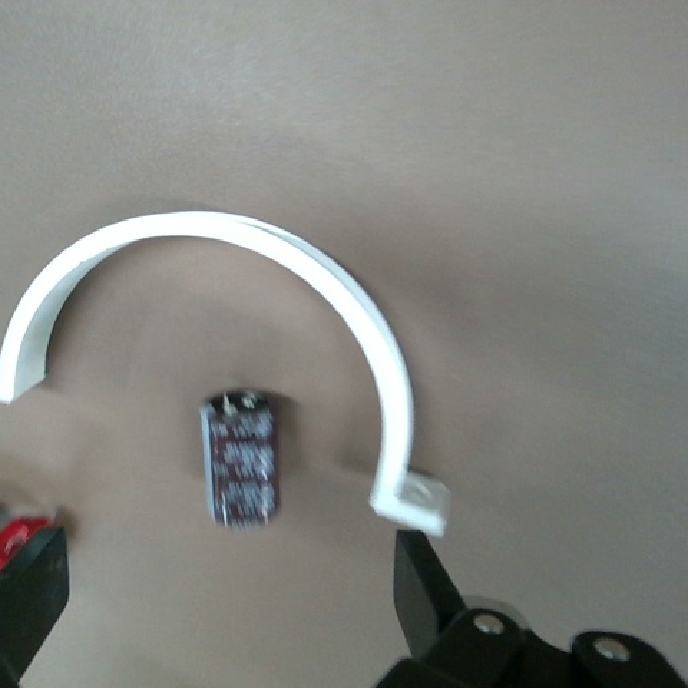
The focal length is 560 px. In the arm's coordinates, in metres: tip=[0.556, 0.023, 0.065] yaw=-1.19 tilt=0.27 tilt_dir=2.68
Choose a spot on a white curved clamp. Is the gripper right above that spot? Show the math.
White curved clamp: pixel (412, 500)
Where the gripper would land: (263, 483)
Error right in the image ≈ 0.054 m
Error up in the image ≈ -0.004 m
Image right, in the arm's axes = (cos(yaw), sin(yaw)) = (cos(-1.19), sin(-1.19)) = (0.372, -0.928)
Image up, in the arm's axes = (-sin(yaw), cos(yaw)) = (0.928, 0.372)
Move = error right × image right + error up × image up = 0.054 × (0.372, -0.928) + (-0.004) × (0.928, 0.372) = (0.016, -0.052) m
New position = tip + move = (0.556, 0.023) + (0.016, -0.052) = (0.572, -0.029) m
Distance to move = √(0.016² + (-0.052)²) = 0.054 m
Lined up (within 0.02 m)? 0.054 ≥ 0.02, so no
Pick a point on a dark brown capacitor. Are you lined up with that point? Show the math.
Dark brown capacitor: pixel (237, 419)
Where the gripper would land: (263, 483)
Error right in the image ≈ -0.009 m
Error up in the image ≈ 0.025 m
Image right, in the arm's axes = (cos(yaw), sin(yaw)) = (cos(-1.19), sin(-1.19)) = (0.372, -0.928)
Image up, in the arm's axes = (-sin(yaw), cos(yaw)) = (0.928, 0.372)
Move = error right × image right + error up × image up = -0.009 × (0.372, -0.928) + 0.025 × (0.928, 0.372) = (0.020, 0.018) m
New position = tip + move = (0.556, 0.023) + (0.020, 0.018) = (0.576, 0.041) m
Distance to move = √(0.020² + 0.018²) = 0.027 m
Lined up (within 0.02 m)? 0.027 ≥ 0.02, so no
